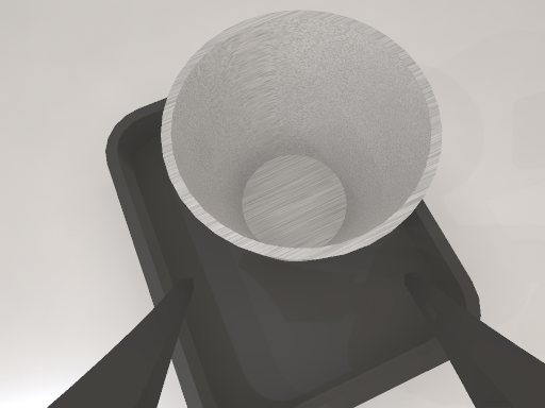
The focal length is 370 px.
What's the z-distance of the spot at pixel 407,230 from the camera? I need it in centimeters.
About 18.1 cm.

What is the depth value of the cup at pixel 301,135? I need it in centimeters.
About 17.7 cm.

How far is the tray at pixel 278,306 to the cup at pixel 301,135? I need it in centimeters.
About 8.1 cm.

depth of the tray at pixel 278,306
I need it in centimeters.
About 17.3 cm.

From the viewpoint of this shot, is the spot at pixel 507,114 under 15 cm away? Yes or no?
No.

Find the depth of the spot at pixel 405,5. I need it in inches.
About 8.9 in.

